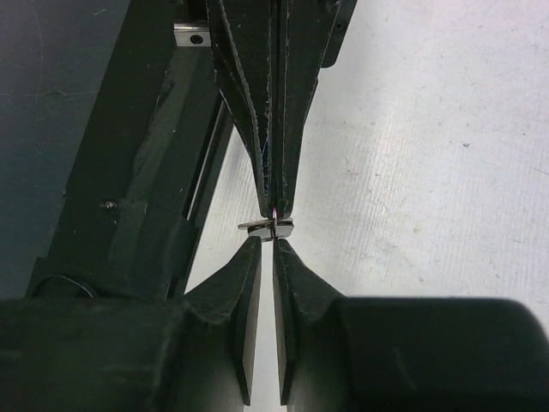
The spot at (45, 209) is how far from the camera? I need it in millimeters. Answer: 353 millimeters.
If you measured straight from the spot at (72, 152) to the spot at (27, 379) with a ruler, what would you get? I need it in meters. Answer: 0.390 meters.
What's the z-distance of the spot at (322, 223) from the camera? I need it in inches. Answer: 12.5 inches.
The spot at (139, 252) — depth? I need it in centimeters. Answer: 33.5 centimeters.
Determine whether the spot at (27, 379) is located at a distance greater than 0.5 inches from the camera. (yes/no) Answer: Yes.
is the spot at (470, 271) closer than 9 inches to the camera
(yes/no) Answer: No.
